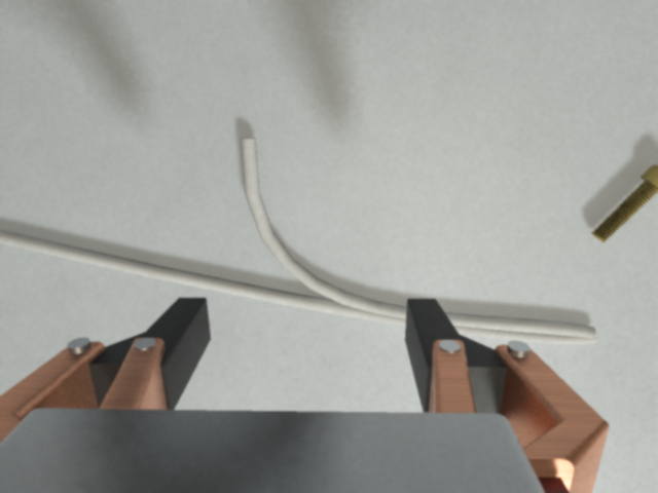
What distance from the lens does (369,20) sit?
0.147m

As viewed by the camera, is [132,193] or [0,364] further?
[0,364]

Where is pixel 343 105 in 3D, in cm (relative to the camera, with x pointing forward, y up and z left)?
(15.5, 4.9, -0.5)

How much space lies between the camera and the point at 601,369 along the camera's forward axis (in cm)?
18.1

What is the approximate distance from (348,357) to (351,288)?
32 millimetres

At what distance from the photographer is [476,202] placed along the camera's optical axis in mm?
163

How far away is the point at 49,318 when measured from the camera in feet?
0.628

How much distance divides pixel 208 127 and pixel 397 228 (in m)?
0.078

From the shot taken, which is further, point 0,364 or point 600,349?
point 0,364

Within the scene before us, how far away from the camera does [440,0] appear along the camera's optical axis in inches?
5.64

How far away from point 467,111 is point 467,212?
0.035 metres

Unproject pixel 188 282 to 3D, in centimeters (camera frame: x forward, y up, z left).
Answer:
(17.5, -1.4, 5.5)

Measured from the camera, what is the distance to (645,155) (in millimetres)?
154

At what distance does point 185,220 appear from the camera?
173 mm

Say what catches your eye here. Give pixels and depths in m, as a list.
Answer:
- bolt (629, 205): 0.153 m

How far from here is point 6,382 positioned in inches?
8.02

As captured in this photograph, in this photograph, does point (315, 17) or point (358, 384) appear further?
point (358, 384)

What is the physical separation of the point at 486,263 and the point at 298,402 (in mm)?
99
